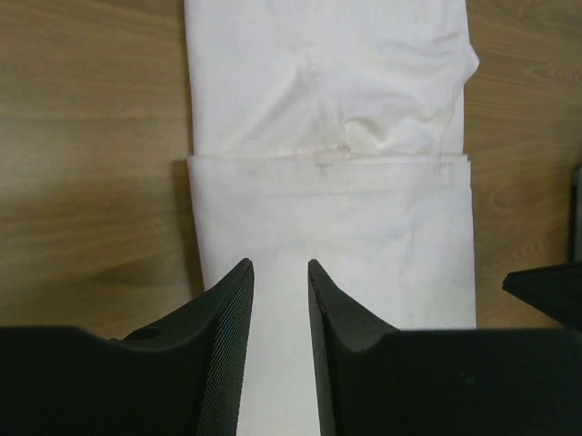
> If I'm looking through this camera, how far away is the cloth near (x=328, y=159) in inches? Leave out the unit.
9.5
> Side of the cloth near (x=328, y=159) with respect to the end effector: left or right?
right
